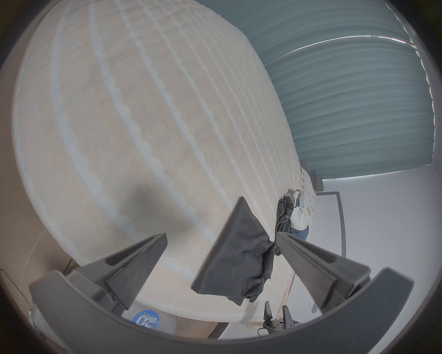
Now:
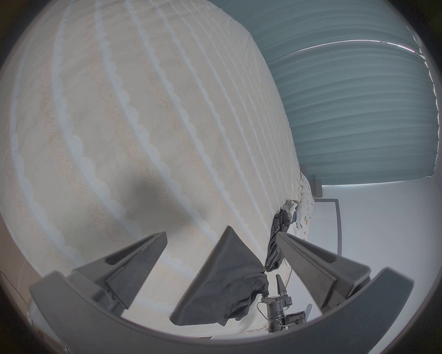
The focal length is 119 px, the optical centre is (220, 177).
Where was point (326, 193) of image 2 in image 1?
[327, 187]
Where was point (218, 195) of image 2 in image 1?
[232, 168]
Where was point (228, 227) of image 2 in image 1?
[240, 197]
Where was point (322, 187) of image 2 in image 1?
[323, 181]
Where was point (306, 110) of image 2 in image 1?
[303, 107]
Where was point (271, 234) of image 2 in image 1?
[276, 217]
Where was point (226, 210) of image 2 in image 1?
[239, 183]
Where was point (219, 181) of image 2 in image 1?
[232, 157]
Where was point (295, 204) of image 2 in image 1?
[297, 192]
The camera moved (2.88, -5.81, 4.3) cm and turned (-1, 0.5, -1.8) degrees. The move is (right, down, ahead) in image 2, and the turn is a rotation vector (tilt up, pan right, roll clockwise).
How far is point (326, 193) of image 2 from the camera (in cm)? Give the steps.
Match in image 1: (327, 187)
Lens distortion: too large to triangulate
Estimated depth ≈ 124.8 cm
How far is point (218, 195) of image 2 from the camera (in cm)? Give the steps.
Match in image 1: (232, 168)
Lens distortion: small
Without the rotation = (232, 168) rotated by (1, -0.5, 1.8) degrees = (231, 166)
Parallax in y = 166 − 195 = -29 px
Pixels from centre = 166 − 177 = -11 px
Depth = (focal length × move down − pixels from centre × move ahead) ÷ parallax = (119 × (-5.81) − (-11) × 4.3) ÷ (-29) = (-691.39 − (-47.3)) ÷ (-29) = -644.09 ÷ (-29) = 22.2 cm
